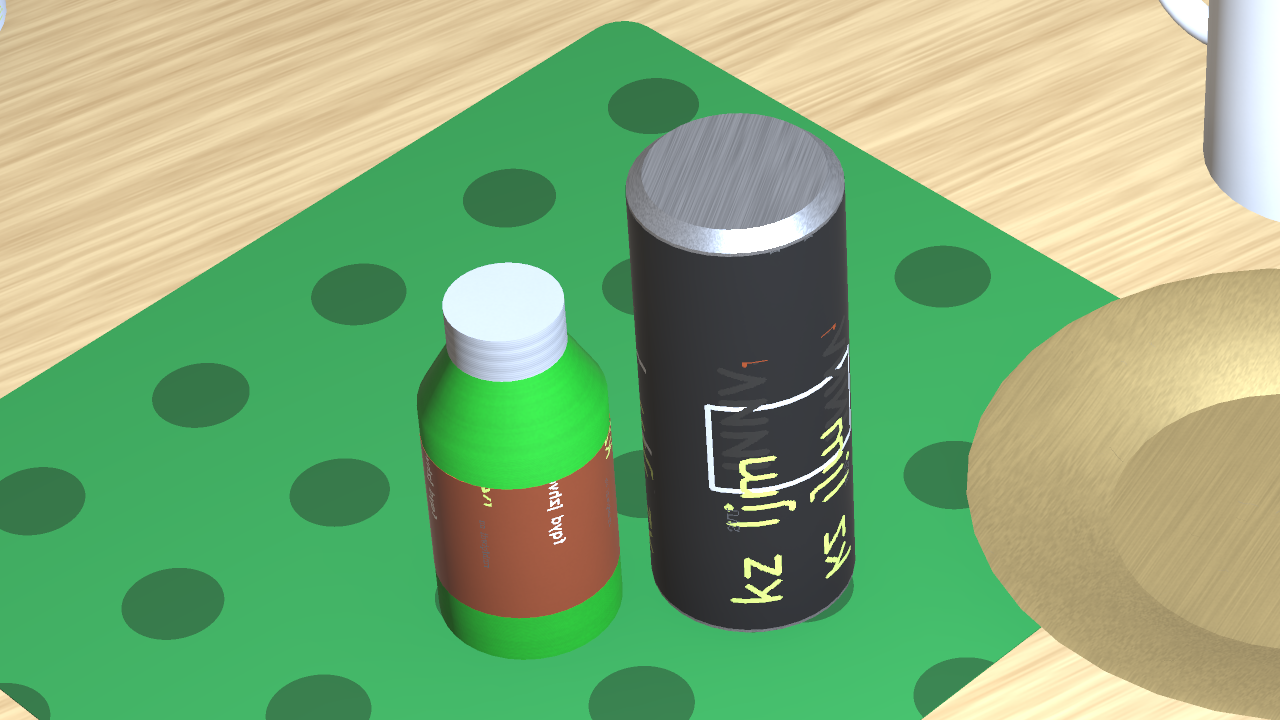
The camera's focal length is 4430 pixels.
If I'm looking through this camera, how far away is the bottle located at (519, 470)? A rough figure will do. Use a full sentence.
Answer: The z-distance from the camera to the bottle located at (519, 470) is 109 cm.
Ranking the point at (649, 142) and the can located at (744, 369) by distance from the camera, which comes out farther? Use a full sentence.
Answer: Seen from the camera, of the point at (649, 142) and the can located at (744, 369) the further one is the point at (649, 142).
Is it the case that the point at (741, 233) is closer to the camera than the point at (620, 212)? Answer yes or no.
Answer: yes
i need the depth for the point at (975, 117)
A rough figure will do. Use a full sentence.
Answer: Along the camera's viewing axis, the point at (975, 117) is 130 cm out.
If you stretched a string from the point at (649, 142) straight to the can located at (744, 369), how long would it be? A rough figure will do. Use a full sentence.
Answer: The can located at (744, 369) lies at a distance from the point at (649, 142) of about 23 cm.
